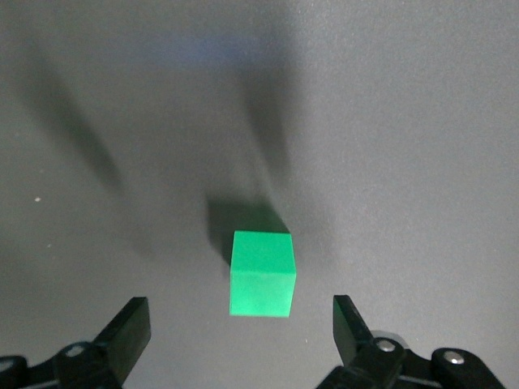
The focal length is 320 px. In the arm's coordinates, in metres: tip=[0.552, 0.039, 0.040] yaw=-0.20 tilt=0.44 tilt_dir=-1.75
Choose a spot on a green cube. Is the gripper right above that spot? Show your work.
Green cube: at (262, 261)
Spot straight below the gripper: (243, 298)
Offset right in the picture ≈ 0.011 m
Offset up in the picture ≈ 0.020 m
Picture right, in the arm's axes = (cos(yaw), sin(yaw)) = (cos(-0.20), sin(-0.20)) = (0.980, -0.199)
Picture up, in the arm's axes = (-sin(yaw), cos(yaw)) = (0.199, 0.980)
Move = offset right · picture right + offset up · picture up = 0.011 · (0.980, -0.199) + 0.020 · (0.199, 0.980) = (0.015, 0.017) m
Target = tip + move = (0.552, 0.039) + (0.015, 0.017) = (0.567, 0.056) m
Distance to move = √(0.015² + 0.017²) = 0.023 m
Lined up (within 0.02 m)? 0.023 ≥ 0.02, so no
